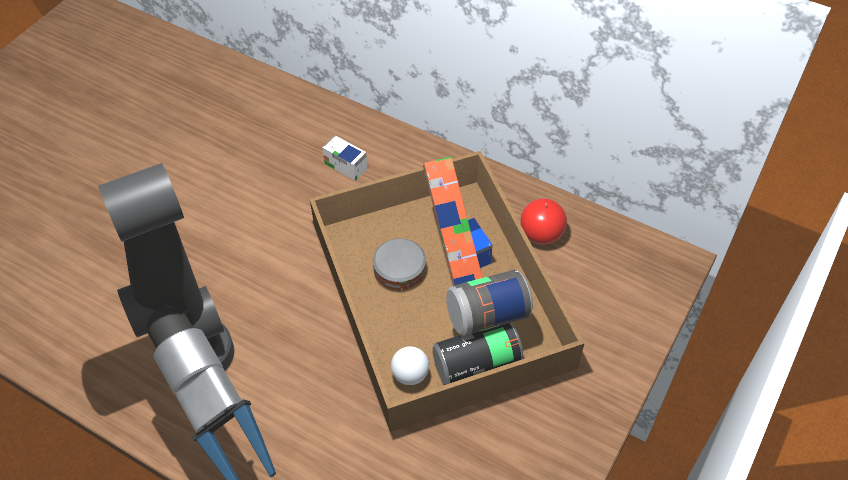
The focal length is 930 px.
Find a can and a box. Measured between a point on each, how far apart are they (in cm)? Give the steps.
Can: pixel (477, 352), depth ≈ 134.2 cm
Box: pixel (452, 220), depth ≈ 142.2 cm
Gap in the image plane ≈ 19.6 cm
Depth gap = 142.2 − 134.2 = 8.0 cm
Straight-line distance = √(gap in the image plane² + depth gap²) = √(19.6² + 8.0²) = 21.2 cm
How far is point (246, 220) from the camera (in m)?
1.576
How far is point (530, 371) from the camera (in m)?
1.348
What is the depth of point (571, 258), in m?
1.521
